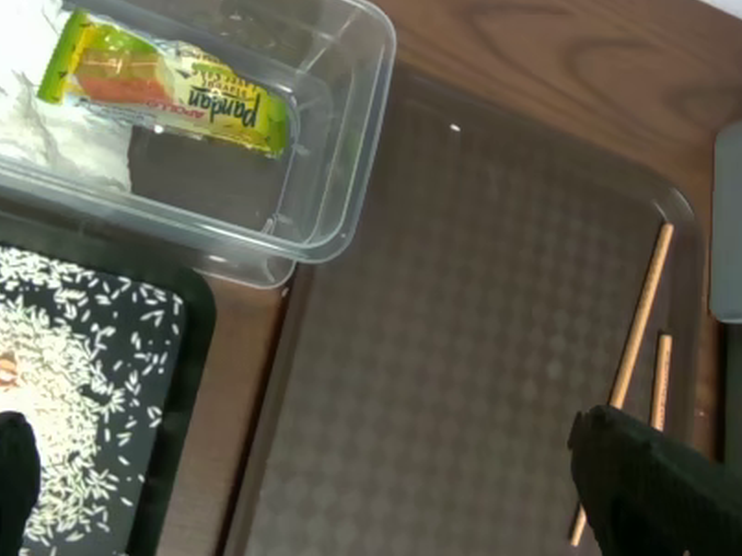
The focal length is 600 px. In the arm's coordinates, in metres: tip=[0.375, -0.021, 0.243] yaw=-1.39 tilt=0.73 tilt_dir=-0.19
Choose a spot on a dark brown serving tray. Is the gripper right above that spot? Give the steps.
Dark brown serving tray: at (453, 337)
Where the gripper would land: (153, 383)
Gap right in the image: about 0.187 m
Gap up in the image: about 0.029 m
Image right, in the arm's axes = (cos(yaw), sin(yaw)) = (cos(-1.39), sin(-1.39)) = (0.180, -0.984)
Image up, in the arm's axes = (-sin(yaw), cos(yaw)) = (0.984, 0.180)
Move = gap right * image right + gap up * image up = 0.187 * (0.180, -0.984) + 0.029 * (0.984, 0.180) = (0.062, -0.179) m
Target = tip + move = (0.375, -0.021) + (0.062, -0.179) = (0.437, -0.200) m
Distance to move = sqrt(0.062^2 + (-0.179)^2) = 0.189 m
Lined up (within 0.02 m)? 0.189 >= 0.02, so no
